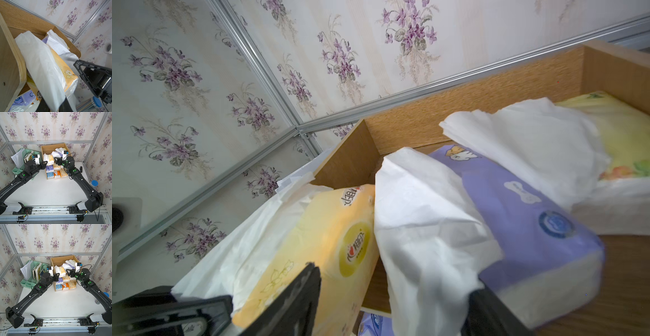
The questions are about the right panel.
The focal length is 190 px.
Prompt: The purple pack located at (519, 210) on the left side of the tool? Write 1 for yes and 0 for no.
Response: 0

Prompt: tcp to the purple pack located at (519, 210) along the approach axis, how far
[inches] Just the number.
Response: 1.0

